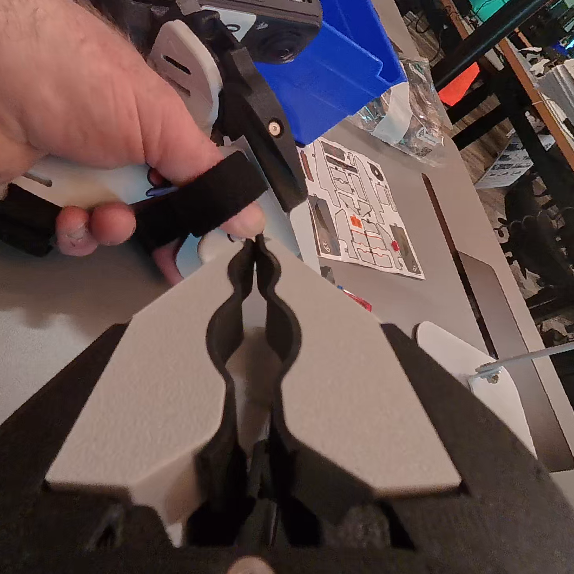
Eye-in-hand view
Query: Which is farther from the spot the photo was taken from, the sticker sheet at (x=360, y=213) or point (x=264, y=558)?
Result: the sticker sheet at (x=360, y=213)
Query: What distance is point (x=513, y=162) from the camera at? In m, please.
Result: About 2.602m.
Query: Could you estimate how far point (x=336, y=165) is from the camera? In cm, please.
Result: That's 44.0cm.
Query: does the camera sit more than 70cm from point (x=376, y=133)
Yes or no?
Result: No
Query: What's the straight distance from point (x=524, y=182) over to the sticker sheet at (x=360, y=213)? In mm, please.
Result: The distance is about 2485mm.
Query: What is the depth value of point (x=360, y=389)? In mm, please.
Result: Roughly 81mm.
